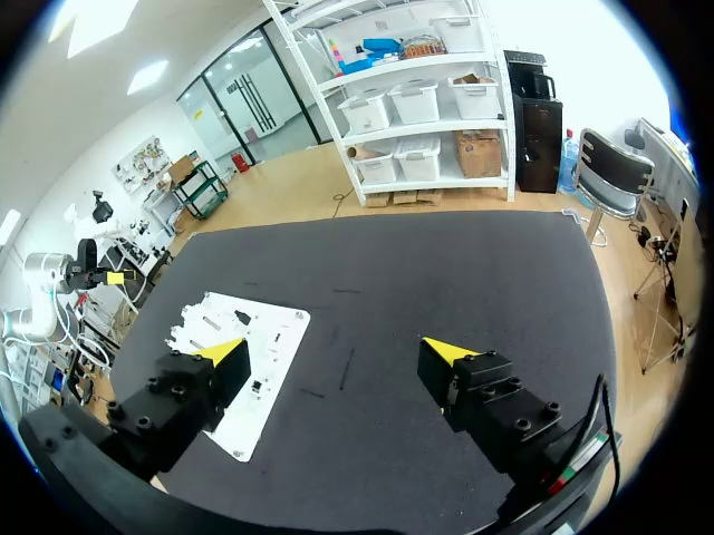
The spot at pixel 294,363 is 0 cm above the tabletop.
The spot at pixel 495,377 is 19 cm above the tabletop.
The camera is 28 cm above the tabletop.
